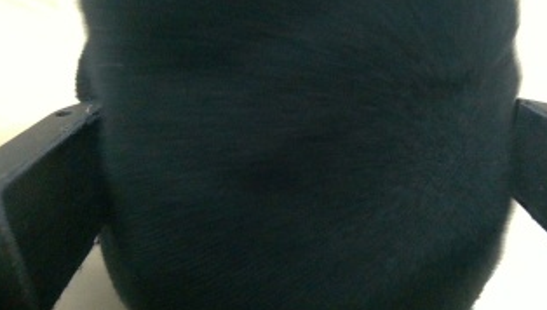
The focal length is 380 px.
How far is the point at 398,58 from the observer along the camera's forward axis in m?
0.08

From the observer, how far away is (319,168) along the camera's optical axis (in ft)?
0.27

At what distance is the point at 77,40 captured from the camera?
158 millimetres

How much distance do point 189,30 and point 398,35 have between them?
1.78 inches

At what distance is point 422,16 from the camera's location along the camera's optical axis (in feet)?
0.27

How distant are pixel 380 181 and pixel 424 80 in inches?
1.00

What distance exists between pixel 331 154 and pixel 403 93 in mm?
22

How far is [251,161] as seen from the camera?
7.9 centimetres

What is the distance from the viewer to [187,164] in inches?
3.13

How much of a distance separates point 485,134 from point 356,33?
4.1 cm

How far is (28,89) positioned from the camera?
163 mm

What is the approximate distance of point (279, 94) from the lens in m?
0.08

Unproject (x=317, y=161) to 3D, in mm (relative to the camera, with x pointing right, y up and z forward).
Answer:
(10, -1, 81)

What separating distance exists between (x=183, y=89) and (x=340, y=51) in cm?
3.4

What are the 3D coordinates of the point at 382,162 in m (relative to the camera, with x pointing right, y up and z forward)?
(0.024, -0.002, 0.084)

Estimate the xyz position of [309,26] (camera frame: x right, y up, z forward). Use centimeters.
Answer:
(0.8, 2.7, 7.8)

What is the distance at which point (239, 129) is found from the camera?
0.08m

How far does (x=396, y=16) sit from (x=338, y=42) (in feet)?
0.05
